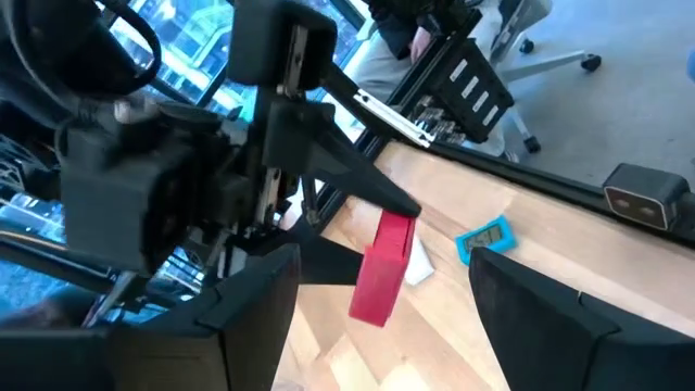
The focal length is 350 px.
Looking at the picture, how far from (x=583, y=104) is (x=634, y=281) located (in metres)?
1.301

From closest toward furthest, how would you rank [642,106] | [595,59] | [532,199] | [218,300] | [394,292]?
[218,300] → [394,292] → [532,199] → [642,106] → [595,59]

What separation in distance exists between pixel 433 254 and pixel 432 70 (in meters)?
0.367

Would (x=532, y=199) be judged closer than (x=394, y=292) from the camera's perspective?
No

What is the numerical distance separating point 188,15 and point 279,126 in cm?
264.7

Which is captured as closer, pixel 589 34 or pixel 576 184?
pixel 576 184

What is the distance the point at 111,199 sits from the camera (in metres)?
0.130

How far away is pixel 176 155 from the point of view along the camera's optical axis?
14.8 cm

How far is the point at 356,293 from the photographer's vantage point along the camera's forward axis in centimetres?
14.2

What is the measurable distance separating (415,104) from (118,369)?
67.3 cm

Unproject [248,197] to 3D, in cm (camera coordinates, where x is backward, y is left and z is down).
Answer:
(-18.4, 5.4, -0.1)

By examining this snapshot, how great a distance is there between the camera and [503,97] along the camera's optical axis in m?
0.713

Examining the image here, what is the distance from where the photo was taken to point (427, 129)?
27.15 inches

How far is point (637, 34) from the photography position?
52.09 inches

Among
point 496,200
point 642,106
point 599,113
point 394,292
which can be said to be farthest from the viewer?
point 599,113

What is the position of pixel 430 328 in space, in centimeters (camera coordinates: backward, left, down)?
(-40.0, -9.1, 14.7)

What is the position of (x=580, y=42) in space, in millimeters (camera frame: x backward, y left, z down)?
(-1500, -991, -674)

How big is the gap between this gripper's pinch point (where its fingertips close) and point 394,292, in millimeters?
35

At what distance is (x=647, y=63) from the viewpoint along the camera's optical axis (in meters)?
1.230

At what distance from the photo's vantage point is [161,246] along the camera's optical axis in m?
0.151

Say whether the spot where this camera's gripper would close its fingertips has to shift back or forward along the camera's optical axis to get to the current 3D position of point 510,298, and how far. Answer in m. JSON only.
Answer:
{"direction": "back", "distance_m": 0.027}

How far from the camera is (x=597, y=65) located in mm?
1372

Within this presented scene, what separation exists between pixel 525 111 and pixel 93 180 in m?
1.678

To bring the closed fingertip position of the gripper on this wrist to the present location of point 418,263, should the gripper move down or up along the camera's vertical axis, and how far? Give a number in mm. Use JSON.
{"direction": "down", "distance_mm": 63}

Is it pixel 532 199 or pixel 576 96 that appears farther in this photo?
pixel 576 96

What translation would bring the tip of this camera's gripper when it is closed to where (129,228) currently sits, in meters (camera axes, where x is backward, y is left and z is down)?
(-0.025, 0.095, -0.008)

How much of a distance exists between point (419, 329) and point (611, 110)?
127.0cm
